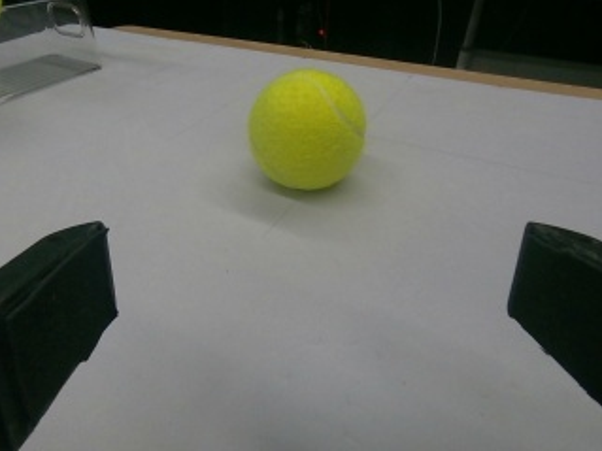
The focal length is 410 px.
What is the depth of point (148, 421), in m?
0.138
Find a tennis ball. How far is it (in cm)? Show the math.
Location: (306, 114)
Endpoints: (307, 70), (307, 189)
Apparent size = 189 - 70 = 119 px
Physical size ≈ 6.1 cm
Depth = focal length * physical size / apparent size = 410 * 6.1 / 119 = 21.0 cm
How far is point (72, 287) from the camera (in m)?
0.073
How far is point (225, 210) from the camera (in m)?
0.232
